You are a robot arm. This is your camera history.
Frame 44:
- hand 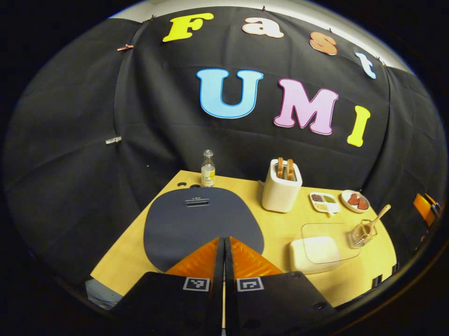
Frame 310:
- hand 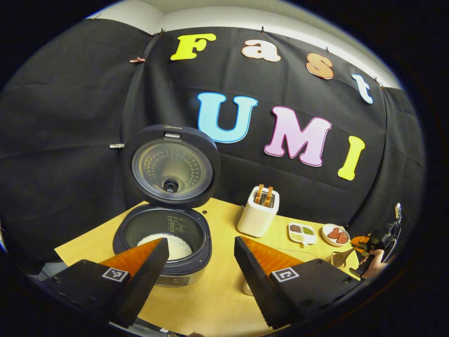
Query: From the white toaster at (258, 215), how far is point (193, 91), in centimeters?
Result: approximately 80.3 centimetres
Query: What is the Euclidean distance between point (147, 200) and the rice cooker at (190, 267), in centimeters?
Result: approximately 24.6 centimetres
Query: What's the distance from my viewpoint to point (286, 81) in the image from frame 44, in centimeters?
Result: approximately 57.7 centimetres
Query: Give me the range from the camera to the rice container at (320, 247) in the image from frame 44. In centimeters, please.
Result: approximately 34.4 centimetres
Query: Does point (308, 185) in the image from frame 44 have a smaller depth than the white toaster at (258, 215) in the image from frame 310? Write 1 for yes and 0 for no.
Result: 0
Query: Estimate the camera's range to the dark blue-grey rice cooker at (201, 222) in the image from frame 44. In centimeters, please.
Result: approximately 25.8 centimetres
